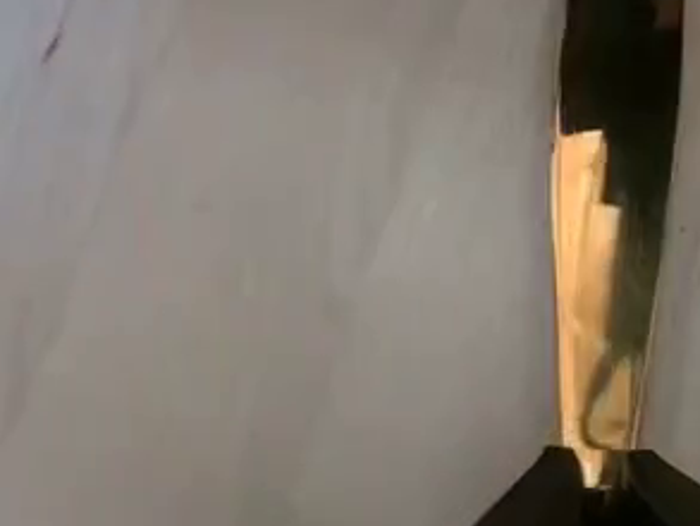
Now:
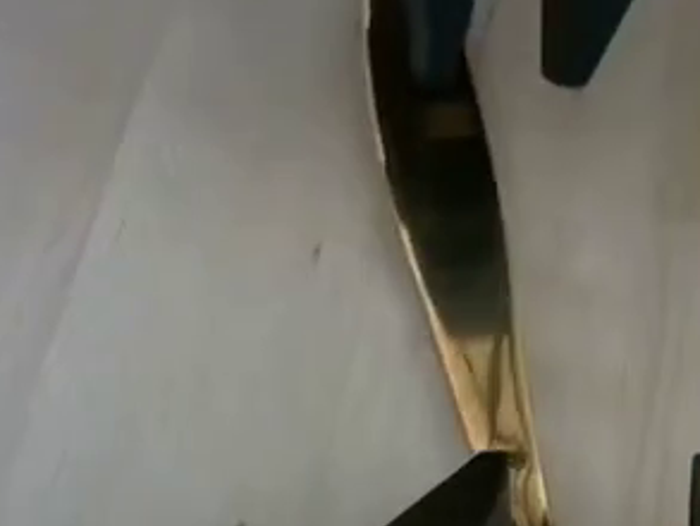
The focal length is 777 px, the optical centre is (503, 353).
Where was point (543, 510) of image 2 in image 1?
moved
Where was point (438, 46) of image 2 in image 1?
moved
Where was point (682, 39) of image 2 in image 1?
out of view
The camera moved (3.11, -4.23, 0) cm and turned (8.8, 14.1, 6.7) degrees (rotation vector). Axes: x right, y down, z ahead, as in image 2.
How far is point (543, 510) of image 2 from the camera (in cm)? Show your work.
Match in image 1: it moved, so can't triangulate
Depth ≈ 12.0 cm
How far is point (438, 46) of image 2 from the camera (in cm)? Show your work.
Match in image 1: it moved, so can't triangulate
Depth ≈ 11.1 cm
